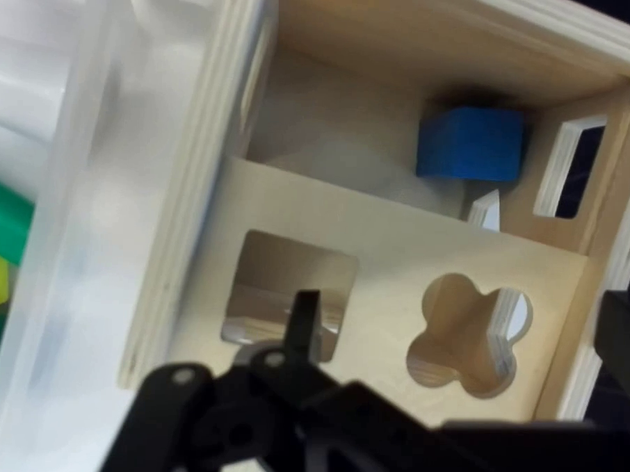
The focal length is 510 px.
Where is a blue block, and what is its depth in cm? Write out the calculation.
Pixel: (469, 137)
Edges: (467, 178), (472, 108)
Apparent size = √((472 − 467)² + (178 − 108)²) = 70 px
True size ≈ 3.0 cm
Distance = focal length × true size / apparent size = 510 × 3.0 / 70 = 21.9 cm
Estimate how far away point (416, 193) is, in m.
0.278
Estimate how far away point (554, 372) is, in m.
0.173
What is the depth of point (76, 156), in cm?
15.5
